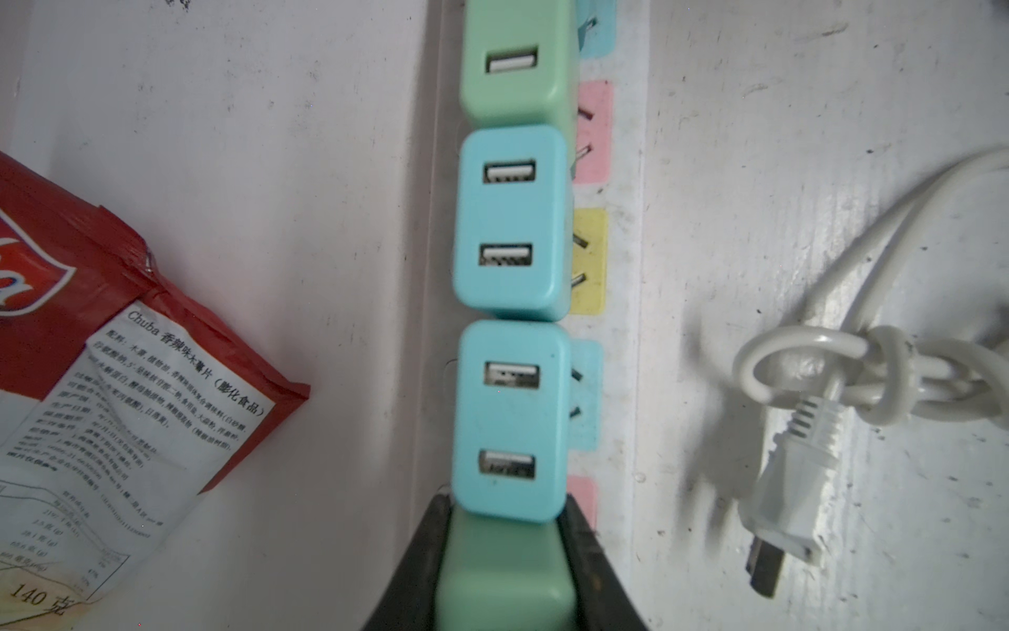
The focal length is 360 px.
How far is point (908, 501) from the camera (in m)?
0.121
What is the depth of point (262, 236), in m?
0.189
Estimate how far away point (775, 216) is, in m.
0.134
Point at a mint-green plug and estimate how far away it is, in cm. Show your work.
Location: (505, 573)
Edges: (440, 567), (568, 567)
Size in pixels = 568 − 440 = 128 px
Actual size ≈ 2.4 cm
Depth = focal length × actual size / size in pixels = 360 × 2.4 / 128 = 6.8 cm
